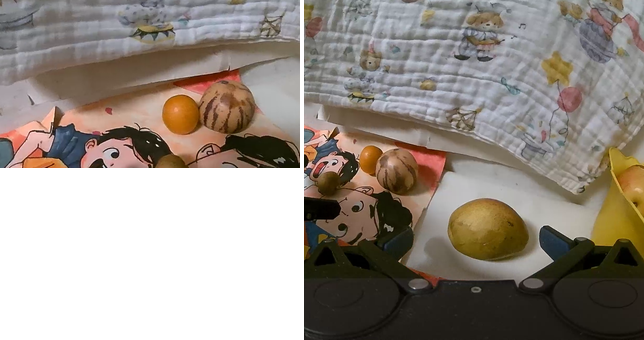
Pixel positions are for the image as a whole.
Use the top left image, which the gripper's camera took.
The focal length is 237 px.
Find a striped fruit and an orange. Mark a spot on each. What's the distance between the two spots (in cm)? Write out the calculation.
Striped fruit: pixel (227, 107), depth ≈ 19.8 cm
Orange: pixel (180, 114), depth ≈ 20.6 cm
Difference across the image ≈ 4.0 cm
Depth difference = 20.6 - 19.8 = 0.8 cm
Total distance = √(difference across the image² + depth difference²) = √(4.0² + 0.8²) = 4.1 cm
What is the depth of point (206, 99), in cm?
20.9
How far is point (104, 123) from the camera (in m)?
0.220
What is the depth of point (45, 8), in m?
0.111
